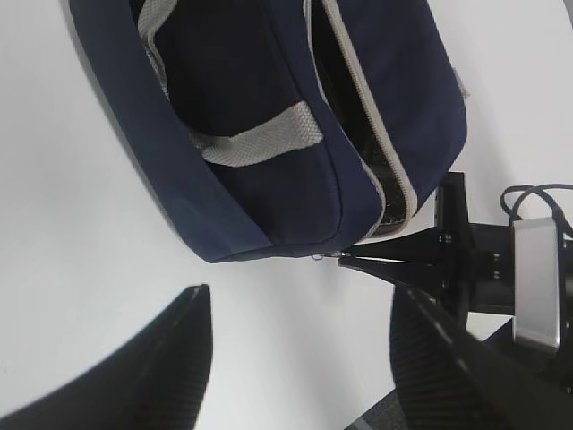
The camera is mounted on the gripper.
the depth at the surface at (71, 211), in inches? Format: JSON
Answer: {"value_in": 13.0}
Would the surface at (83, 74) be farther from the viewpoint than the surface at (349, 363)? Format: JSON
Answer: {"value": false}
The surface at (220, 374) is how far from the camera, in inches? Format: JSON
Answer: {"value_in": 14.9}
Let me know the depth of the surface at (264, 365). (Unit: inches) Format: JSON
Answer: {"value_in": 15.5}
Of the surface at (525, 78) and the surface at (471, 352), which one is farther from the camera? Format: JSON
Answer: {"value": "surface at (525, 78)"}
Please estimate how far the surface at (525, 78) lies from the surface at (220, 374). (Unit: inches) Format: JSON
Answer: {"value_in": 18.6}
